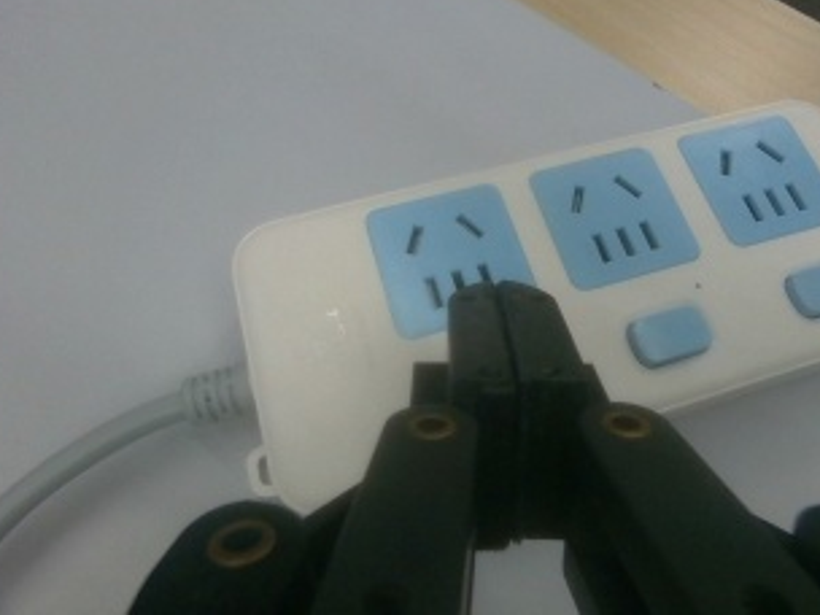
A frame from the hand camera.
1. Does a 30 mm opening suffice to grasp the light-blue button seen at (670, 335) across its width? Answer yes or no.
Yes.
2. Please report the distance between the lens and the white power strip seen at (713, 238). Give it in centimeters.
~14.5 cm.
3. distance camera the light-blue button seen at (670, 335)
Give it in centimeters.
~13.3 cm.
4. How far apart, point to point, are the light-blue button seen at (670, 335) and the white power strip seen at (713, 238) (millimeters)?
~30 mm.
